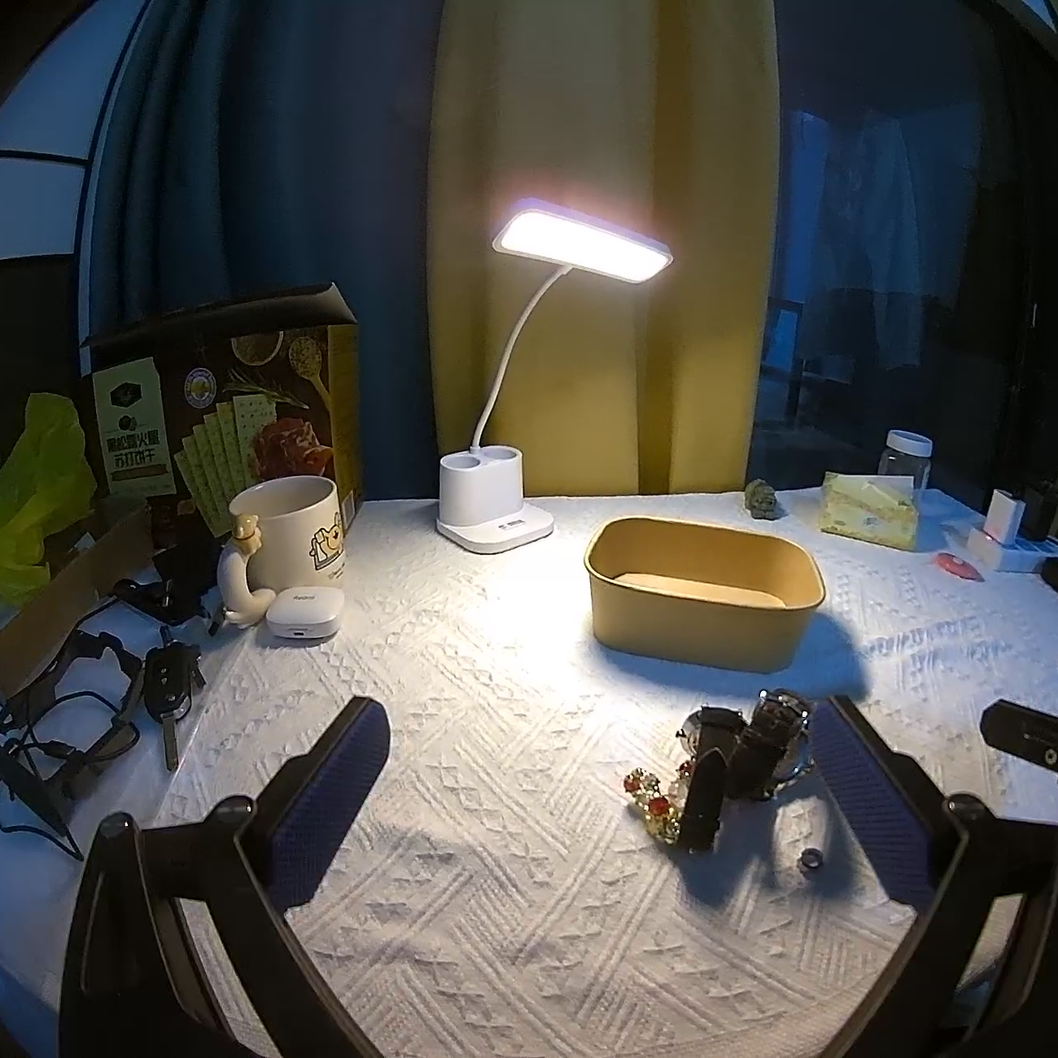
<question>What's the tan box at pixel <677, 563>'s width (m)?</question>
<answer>0.145 m.</answer>
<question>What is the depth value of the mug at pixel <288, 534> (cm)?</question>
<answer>32.5 cm.</answer>
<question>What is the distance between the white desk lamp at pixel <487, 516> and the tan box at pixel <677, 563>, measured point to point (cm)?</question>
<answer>19.8 cm.</answer>
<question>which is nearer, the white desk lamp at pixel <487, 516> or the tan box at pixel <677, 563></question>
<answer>The tan box.</answer>
